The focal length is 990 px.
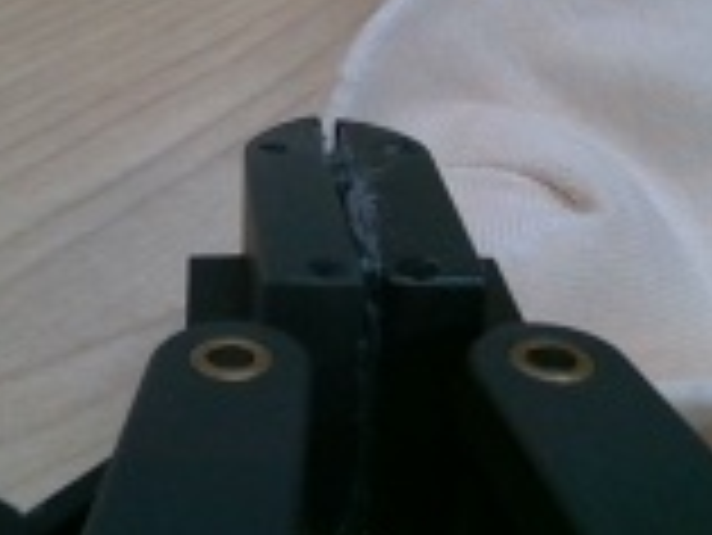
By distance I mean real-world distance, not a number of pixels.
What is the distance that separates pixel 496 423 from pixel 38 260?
0.225 feet

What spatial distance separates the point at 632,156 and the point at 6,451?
8.3 centimetres

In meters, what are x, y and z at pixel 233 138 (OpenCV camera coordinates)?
(-0.016, -0.016, 0.123)

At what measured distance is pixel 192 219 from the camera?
0.12 metres

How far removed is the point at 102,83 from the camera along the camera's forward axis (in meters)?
0.12

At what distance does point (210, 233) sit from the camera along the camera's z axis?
0.381ft

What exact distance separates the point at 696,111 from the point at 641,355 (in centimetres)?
3.6

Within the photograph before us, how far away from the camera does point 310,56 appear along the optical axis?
0.427 feet

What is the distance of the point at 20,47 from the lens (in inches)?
4.70

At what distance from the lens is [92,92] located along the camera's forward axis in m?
0.12

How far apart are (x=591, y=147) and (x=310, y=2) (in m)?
0.04

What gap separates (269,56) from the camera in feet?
0.42

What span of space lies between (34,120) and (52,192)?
0.01 metres

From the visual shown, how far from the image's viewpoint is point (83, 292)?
0.357 feet

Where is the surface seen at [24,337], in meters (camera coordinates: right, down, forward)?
(-0.036, 0.008, 0.105)

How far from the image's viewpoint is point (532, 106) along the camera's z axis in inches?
5.01

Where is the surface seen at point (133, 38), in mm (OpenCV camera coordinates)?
(-29, -30, 125)
